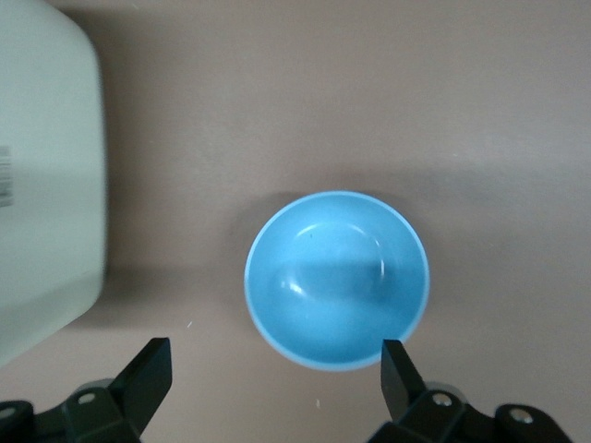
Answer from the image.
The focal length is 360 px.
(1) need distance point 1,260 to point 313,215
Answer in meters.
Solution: 0.20
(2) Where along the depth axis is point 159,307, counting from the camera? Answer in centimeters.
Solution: 32
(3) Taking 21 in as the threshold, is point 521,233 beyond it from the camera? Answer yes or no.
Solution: No.
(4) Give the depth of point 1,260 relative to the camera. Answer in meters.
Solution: 0.19
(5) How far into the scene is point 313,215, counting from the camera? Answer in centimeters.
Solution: 29
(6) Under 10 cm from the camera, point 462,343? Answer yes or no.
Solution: No.
